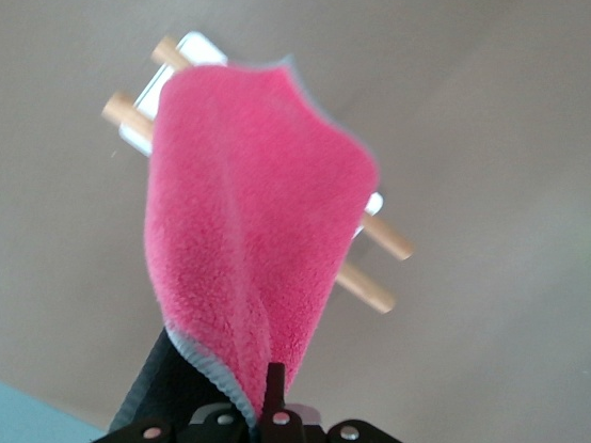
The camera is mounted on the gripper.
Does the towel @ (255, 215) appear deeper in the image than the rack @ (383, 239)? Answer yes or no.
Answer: No.
